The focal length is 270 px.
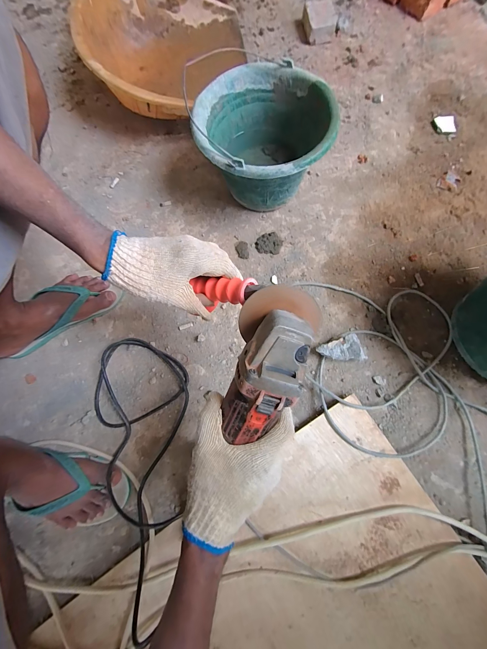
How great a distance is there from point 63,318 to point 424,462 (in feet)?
2.411

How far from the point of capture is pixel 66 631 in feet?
1.370

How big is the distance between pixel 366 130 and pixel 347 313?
1.566 feet

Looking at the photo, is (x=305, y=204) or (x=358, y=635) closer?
(x=358, y=635)

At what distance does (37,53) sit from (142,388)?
0.952m

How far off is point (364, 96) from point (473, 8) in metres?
0.428

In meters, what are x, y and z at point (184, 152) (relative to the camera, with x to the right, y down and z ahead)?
(-0.147, -0.431, 0.666)

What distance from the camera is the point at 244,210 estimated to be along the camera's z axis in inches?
24.69

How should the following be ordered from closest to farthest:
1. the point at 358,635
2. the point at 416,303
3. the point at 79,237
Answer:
the point at 79,237, the point at 358,635, the point at 416,303

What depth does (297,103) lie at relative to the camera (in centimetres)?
53.1

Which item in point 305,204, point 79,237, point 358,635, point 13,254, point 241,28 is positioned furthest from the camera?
point 241,28

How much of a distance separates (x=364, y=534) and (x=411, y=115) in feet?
3.053

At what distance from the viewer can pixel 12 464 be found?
429 millimetres

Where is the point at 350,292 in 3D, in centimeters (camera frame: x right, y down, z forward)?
(23.2, -7.0, 57.8)

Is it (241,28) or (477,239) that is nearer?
(477,239)

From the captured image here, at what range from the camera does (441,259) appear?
585mm

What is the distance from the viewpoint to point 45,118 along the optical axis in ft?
1.067

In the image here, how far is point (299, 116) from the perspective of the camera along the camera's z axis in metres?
0.538

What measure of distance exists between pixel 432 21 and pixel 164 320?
3.453 ft

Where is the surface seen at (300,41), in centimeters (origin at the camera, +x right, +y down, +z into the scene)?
(15.4, -76.4, 71.7)

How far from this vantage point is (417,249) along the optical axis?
23.39 inches

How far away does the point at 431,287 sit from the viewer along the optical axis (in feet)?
1.879

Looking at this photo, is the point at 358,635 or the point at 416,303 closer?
the point at 358,635
